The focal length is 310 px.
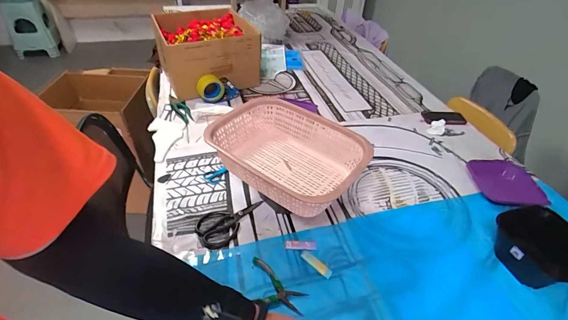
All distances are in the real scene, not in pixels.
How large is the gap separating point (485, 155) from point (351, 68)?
95.4 cm

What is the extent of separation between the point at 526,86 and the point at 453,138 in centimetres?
68.9

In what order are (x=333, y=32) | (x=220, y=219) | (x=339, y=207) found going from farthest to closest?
(x=333, y=32) > (x=339, y=207) > (x=220, y=219)

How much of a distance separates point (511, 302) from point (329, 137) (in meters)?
0.554

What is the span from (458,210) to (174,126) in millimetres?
989

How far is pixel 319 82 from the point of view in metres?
1.621

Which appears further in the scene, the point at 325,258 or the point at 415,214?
the point at 415,214

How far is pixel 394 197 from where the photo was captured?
3.024 feet

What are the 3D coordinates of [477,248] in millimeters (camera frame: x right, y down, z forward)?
(499, 229, 800)

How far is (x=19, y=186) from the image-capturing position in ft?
0.828

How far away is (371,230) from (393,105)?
2.575ft

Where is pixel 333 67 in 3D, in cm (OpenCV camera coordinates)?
(29.0, -54.0, 179.0)

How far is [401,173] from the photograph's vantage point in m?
1.016

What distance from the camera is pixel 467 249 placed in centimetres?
80.0

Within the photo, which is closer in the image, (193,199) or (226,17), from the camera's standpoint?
(193,199)

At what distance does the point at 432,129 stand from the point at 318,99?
1.630 ft

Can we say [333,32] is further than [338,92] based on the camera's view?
Yes

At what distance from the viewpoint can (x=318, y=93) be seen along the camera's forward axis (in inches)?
59.22

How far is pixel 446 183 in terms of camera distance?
978 millimetres

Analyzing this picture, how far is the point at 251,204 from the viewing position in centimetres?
86.9

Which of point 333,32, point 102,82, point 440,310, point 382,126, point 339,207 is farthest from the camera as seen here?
point 333,32

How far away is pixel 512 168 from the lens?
1.057 metres

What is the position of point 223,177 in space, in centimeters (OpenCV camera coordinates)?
(-18.7, 5.3, 95.9)
